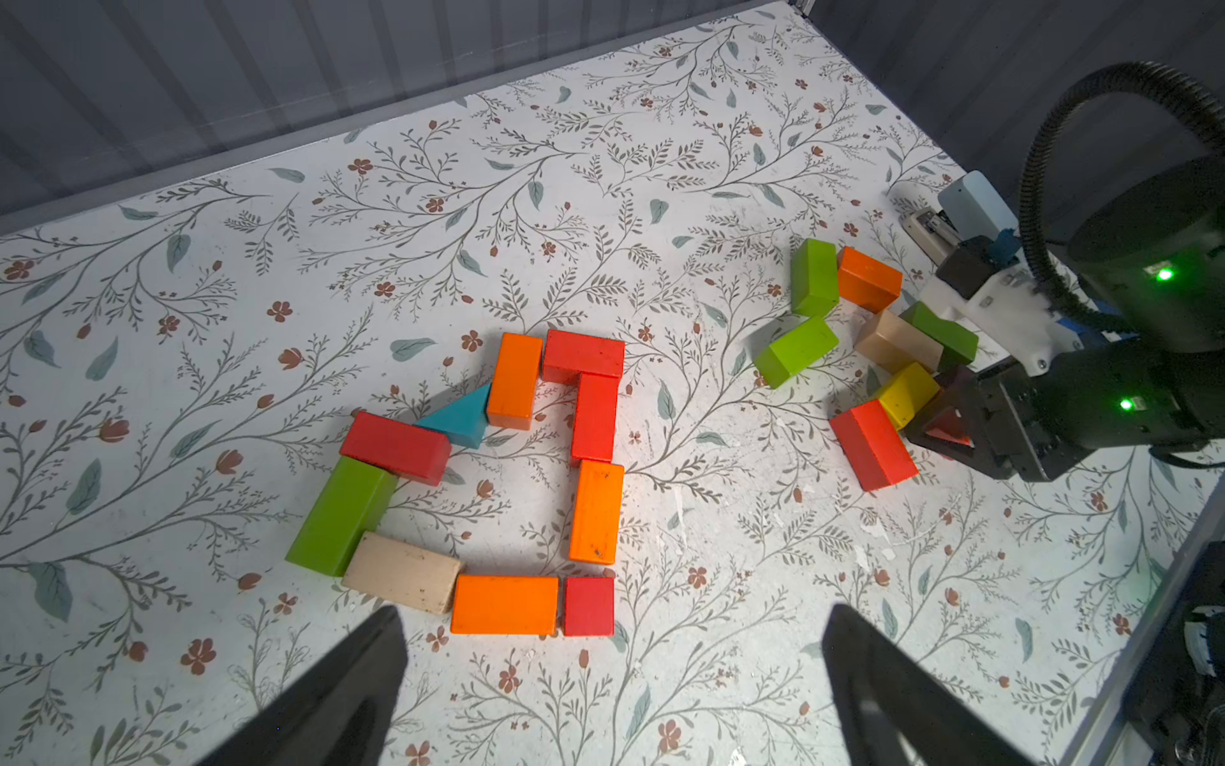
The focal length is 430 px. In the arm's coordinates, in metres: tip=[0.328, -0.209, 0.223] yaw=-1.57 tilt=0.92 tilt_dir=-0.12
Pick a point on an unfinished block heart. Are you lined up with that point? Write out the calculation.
Unfinished block heart: pixel (595, 511)
Going straight down, the gripper lands at: (567, 610)
Error right in the picture ≈ 0.016 m
Error up in the picture ≈ 0.053 m
Picture right, in the arm's axes = (cos(yaw), sin(yaw)) = (cos(-1.57), sin(-1.57)) = (0.001, -1.000)
Picture up, in the arm's axes = (-sin(yaw), cos(yaw)) = (1.000, 0.001)
Move = error right · picture right + error up · picture up = 0.016 · (0.001, -1.000) + 0.053 · (1.000, 0.001) = (0.053, -0.016) m
Target = tip + move = (0.328, -0.209) + (0.053, -0.016) = (0.381, -0.225) m
Length of the move = √(0.053² + (-0.016)²) = 0.055 m
Lined up (within 0.02 m)? 0.055 ≥ 0.02, so no
